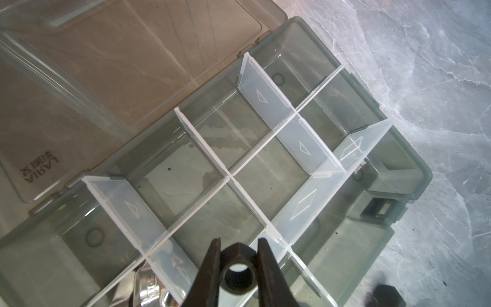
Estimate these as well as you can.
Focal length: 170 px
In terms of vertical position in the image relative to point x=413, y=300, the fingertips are further up.
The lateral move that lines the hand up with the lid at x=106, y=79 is 5.3 inches left.
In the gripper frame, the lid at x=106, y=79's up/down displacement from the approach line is 2.7 inches up.
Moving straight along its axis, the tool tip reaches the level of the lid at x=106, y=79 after 5.1 inches.
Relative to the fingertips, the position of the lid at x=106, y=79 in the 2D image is higher.
